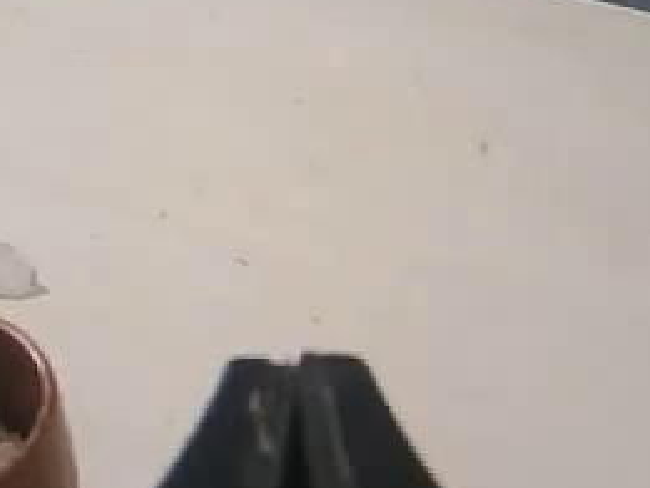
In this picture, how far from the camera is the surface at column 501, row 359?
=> 450 millimeters
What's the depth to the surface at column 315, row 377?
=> 113 millimeters
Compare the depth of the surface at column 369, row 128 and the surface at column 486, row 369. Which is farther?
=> the surface at column 369, row 128
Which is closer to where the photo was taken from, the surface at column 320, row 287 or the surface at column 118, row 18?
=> the surface at column 320, row 287
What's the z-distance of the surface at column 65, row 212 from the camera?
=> 489 millimeters
